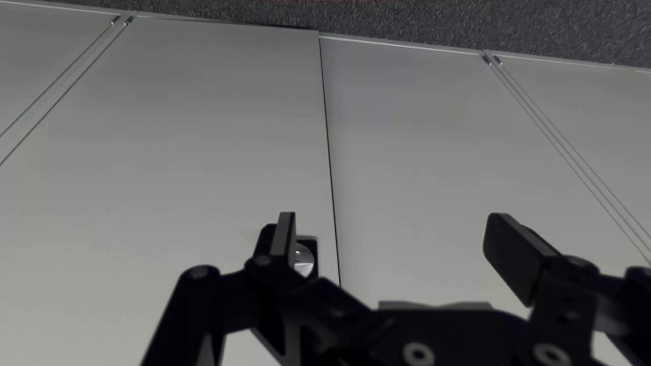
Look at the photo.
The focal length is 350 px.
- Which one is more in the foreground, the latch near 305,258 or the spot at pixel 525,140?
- The latch near 305,258.
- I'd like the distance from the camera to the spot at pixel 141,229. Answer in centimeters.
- Approx. 58.7 centimeters.
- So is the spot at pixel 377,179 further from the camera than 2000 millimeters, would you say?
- No.
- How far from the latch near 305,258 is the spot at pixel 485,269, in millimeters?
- Approx. 321 millimeters.
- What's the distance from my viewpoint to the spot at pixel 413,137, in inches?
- Approx. 35.3 inches.
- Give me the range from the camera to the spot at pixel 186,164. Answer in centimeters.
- Approx. 70.9 centimeters.
